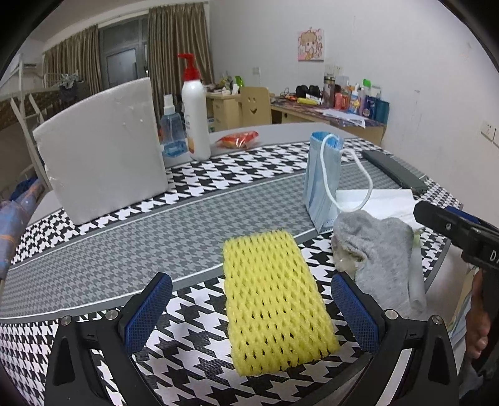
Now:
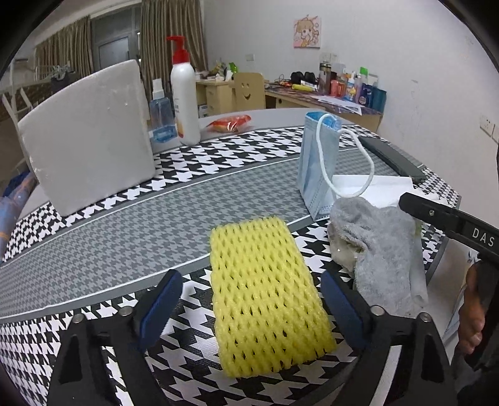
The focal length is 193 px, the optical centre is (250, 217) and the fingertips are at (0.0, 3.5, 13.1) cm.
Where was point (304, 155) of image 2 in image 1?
[309, 173]
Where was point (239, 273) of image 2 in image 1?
[250, 281]
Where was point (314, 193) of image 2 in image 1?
[319, 208]
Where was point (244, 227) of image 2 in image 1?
[254, 239]
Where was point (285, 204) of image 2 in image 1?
[292, 218]
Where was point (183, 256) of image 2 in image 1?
[197, 265]
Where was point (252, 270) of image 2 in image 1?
[262, 279]
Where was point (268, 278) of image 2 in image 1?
[276, 286]
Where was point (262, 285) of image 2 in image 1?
[271, 292]
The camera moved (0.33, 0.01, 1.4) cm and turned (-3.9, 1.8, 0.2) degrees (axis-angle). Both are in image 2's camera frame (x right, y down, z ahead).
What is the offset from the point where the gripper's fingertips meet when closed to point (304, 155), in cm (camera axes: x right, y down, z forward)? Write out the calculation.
In image 1: (309, 173)
Lens distortion: small
Corrected for the turn = (309, 173) rotated by (3.9, -1.8, -0.2) degrees = (303, 159)
Disparity in y = 159 - 155 = 4 px, too small to triangulate
Depth ≈ 16.4 cm
Right of the camera ≈ 4.9 cm
Down from the camera ≈ -5.6 cm
From the fingertips = (right, down, depth) - fingertips = (4.9, -5.6, 16.4) - (0.0, 3.5, 13.1) = (4.9, -9.1, 3.3) cm
Is that point where the fingertips would close? no
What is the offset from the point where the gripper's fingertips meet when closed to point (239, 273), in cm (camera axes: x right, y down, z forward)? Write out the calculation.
In image 1: (250, 281)
Lens distortion: small
Corrected for the turn = (250, 281) rotated by (3.9, -1.8, -0.2) degrees = (244, 267)
Disparity in y = 267 - 273 = -6 px, too small to triangulate
Depth ≈ 12.4 cm
Right of the camera = (x - centre x) · depth / focal length = (239 - 250) · 12.4 / 193 = -0.7 cm
Down from the camera = (y - centre y) · depth / focal length = (273 - 217) · 12.4 / 193 = 3.6 cm
From the fingertips = (right, down, depth) - fingertips = (-0.7, 3.6, 12.4) - (0.0, 3.5, 13.1) = (-0.7, 0.1, -0.7) cm
Is that point where the fingertips would close? yes
